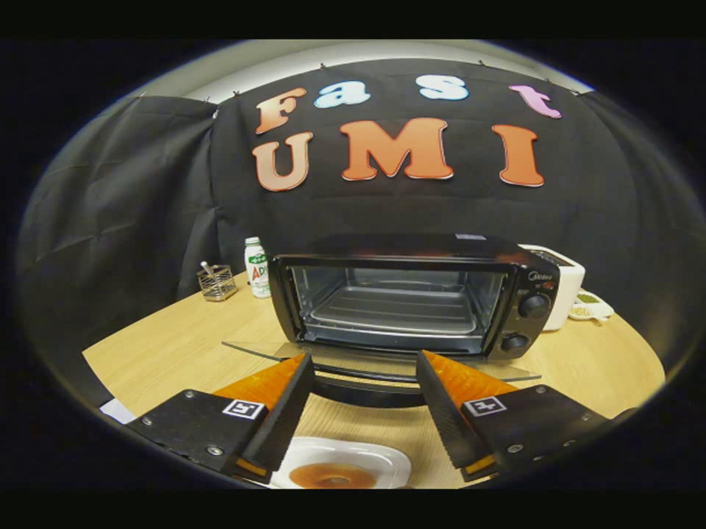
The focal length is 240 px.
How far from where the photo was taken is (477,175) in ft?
2.088

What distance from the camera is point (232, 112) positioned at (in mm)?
808

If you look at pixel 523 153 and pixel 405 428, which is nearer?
pixel 405 428

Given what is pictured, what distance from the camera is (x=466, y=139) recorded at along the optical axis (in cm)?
60.3

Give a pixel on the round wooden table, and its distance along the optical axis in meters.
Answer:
[183, 345], 0.370 meters

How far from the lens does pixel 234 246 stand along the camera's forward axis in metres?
1.052

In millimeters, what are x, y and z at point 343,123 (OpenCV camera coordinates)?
(-42, -574, 710)

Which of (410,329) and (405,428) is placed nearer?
(405,428)

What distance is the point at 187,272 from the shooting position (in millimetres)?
930

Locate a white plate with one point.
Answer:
(351, 459)

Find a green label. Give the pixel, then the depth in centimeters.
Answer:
(257,266), 60.5 centimeters

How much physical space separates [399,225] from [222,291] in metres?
0.610

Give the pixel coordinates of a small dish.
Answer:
(590, 306)

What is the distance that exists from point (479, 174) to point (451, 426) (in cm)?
77.8

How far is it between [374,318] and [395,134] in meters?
0.682

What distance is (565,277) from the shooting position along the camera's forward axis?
27.2 cm

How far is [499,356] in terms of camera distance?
0.782ft

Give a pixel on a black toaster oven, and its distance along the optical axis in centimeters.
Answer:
(415,294), 42.6 centimeters

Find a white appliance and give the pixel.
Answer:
[561, 286]

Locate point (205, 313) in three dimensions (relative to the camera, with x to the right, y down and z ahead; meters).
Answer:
(-0.390, 0.142, 0.536)

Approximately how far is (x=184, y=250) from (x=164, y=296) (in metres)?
0.258

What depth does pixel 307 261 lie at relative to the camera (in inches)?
11.83
